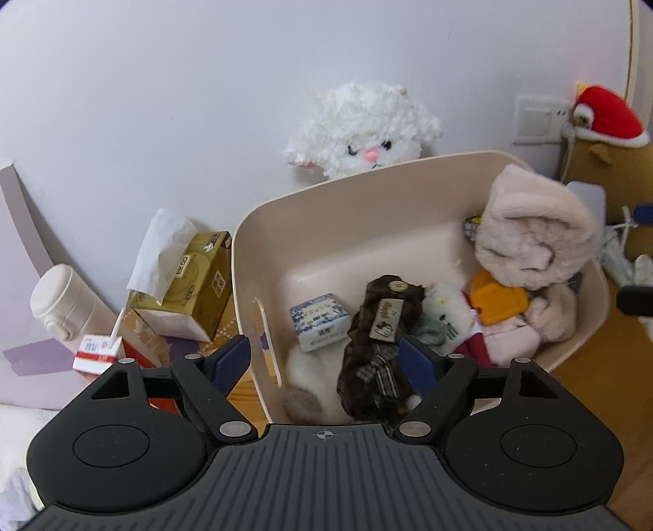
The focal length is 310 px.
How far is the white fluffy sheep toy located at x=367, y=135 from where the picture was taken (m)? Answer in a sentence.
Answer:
From where the picture was taken, the white fluffy sheep toy located at x=367, y=135 is about 0.263 metres away.
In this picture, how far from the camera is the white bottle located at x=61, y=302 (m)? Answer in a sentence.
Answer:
The camera sees the white bottle located at x=61, y=302 at a depth of 0.187 metres.
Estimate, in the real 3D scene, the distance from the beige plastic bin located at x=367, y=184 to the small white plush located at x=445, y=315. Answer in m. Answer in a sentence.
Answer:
The beige plastic bin located at x=367, y=184 and the small white plush located at x=445, y=315 are 0.134 metres apart.
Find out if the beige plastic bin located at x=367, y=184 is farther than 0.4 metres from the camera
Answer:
No
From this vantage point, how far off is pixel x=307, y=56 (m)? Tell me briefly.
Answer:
The image puts pixel x=307, y=56 at a depth of 0.280 metres.
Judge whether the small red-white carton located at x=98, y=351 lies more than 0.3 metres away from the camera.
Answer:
No
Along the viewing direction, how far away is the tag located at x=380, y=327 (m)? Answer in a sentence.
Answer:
The distance from the camera to the tag located at x=380, y=327 is 0.220 metres.
